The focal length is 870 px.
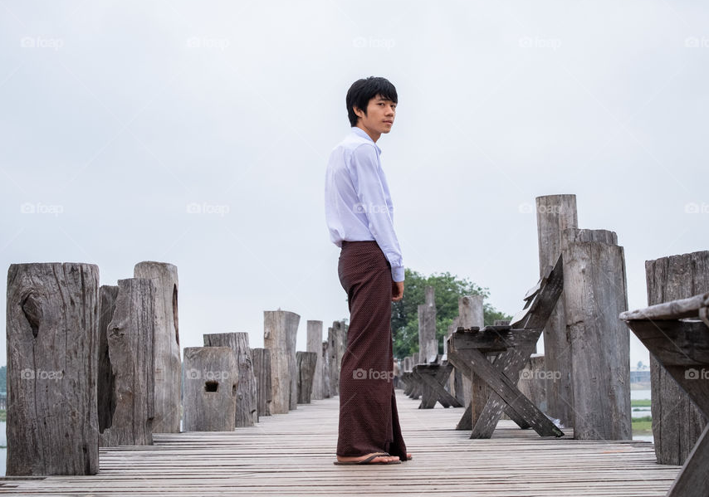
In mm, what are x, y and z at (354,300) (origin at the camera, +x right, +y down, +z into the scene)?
(-2, 317, 5292)

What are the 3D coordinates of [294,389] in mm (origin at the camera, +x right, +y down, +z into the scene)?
(-1052, 2466, 15277)

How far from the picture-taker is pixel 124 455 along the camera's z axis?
234 inches

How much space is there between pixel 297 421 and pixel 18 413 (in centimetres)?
660

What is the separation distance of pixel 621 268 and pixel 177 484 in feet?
12.6

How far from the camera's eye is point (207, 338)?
977 cm

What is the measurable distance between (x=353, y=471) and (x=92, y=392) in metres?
1.44

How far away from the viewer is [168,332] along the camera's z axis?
26.0ft

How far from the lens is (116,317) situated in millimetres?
6664

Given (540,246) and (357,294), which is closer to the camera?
(357,294)

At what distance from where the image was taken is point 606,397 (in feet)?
21.3

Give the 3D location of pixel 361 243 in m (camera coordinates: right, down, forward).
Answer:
(0.04, -0.03, 5.29)

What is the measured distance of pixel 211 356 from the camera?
28.8ft

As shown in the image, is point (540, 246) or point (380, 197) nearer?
point (380, 197)

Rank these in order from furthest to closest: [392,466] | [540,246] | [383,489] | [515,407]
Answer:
[540,246] > [515,407] > [392,466] > [383,489]

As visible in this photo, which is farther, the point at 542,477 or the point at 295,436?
the point at 295,436

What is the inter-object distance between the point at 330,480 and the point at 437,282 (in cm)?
5357

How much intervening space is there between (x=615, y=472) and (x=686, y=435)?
512 mm

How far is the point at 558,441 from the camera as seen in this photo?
6.58m

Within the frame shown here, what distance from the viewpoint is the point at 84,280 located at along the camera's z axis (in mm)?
4585

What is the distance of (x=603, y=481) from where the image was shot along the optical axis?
4.17 meters

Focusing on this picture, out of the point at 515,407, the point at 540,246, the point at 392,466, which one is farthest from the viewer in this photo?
the point at 540,246

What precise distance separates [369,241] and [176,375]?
3438mm
